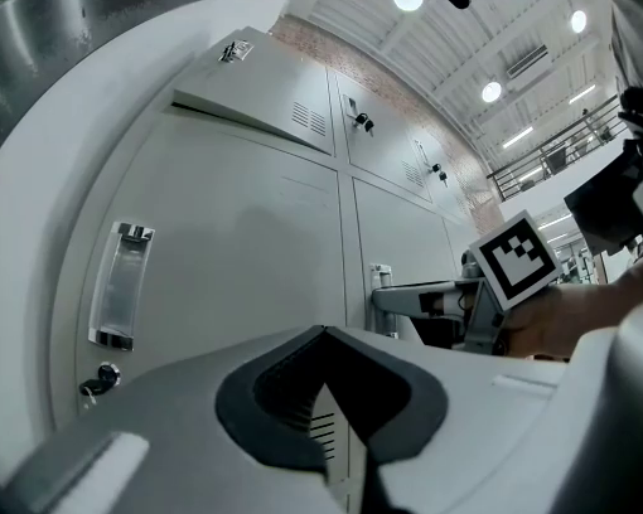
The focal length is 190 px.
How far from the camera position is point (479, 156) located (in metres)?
4.15

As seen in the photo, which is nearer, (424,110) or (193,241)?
(193,241)

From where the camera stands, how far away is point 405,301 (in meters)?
0.21

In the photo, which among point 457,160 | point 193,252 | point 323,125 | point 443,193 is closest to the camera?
point 193,252

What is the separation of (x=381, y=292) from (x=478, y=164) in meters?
5.48

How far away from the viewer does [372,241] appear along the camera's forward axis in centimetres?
27.5

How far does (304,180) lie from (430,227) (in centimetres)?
30.2

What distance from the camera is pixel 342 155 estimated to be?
301 millimetres

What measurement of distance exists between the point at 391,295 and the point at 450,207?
0.45 m

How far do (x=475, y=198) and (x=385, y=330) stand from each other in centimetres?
310.0

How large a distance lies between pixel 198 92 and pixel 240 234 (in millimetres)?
211

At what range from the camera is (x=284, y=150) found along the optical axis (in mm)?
240

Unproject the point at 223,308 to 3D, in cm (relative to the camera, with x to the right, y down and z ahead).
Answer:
(-8.5, 4.6, 15.6)

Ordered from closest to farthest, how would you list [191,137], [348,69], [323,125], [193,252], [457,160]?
[193,252] → [191,137] → [323,125] → [348,69] → [457,160]

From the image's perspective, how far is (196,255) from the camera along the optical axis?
0.506ft

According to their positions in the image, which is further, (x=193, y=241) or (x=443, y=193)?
(x=443, y=193)

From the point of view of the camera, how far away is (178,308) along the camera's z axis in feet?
0.45

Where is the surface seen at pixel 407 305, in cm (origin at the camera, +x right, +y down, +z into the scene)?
(9.6, 5.6, 20.4)

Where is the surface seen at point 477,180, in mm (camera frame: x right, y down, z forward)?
(2876, -1314, 2750)

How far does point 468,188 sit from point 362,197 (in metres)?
2.89

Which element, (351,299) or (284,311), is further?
(351,299)

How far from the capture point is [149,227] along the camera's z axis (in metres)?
0.14

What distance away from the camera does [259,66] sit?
24.7 cm
